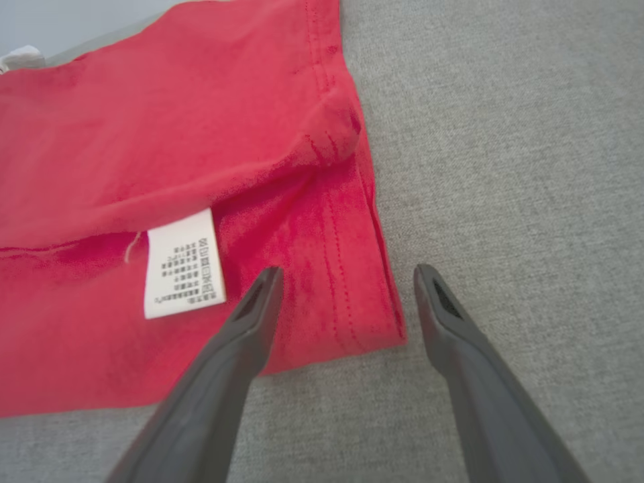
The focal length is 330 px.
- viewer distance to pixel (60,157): 7.8 inches
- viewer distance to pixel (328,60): 6.8 inches
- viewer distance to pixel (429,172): 5.0 inches
